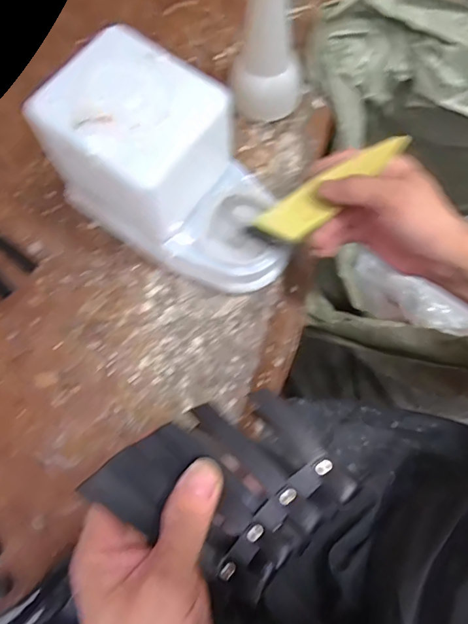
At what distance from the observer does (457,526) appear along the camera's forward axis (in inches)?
11.84

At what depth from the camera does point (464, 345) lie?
1.548 ft

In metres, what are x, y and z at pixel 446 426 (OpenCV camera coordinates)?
(0.255, 0.137, 0.498)

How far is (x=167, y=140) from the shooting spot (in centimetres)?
28.0

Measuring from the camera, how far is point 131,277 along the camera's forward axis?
1.230 feet

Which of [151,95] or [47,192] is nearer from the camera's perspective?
[151,95]

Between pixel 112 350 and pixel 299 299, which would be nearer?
pixel 112 350

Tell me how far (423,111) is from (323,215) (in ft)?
0.84

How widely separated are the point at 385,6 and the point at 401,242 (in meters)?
0.29

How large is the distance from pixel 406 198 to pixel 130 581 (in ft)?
0.94

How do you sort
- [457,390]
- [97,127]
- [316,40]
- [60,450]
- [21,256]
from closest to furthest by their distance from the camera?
[97,127]
[60,450]
[21,256]
[316,40]
[457,390]

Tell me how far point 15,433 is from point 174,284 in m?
0.18

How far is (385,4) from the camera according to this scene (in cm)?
42.7

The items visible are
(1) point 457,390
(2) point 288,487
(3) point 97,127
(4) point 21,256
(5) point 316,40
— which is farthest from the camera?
(1) point 457,390

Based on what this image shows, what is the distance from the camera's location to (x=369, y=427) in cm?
46.9

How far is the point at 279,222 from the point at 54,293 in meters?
0.20

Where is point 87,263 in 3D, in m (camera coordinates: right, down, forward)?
(-0.132, -0.043, 0.376)

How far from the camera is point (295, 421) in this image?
0.46 m

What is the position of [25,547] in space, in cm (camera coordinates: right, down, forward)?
(-15.9, 17.9, 31.6)

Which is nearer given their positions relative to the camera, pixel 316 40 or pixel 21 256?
pixel 21 256

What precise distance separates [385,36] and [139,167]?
33.6cm

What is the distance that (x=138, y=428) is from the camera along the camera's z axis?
0.34 meters

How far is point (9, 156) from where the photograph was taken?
0.40m
